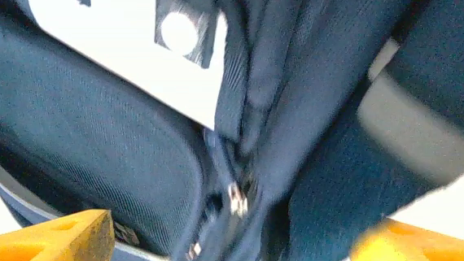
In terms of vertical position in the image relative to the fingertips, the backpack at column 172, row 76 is further up.
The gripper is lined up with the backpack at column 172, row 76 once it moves 2.2 centimeters left and 3.1 centimeters up.
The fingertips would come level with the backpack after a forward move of 4.4 centimeters.
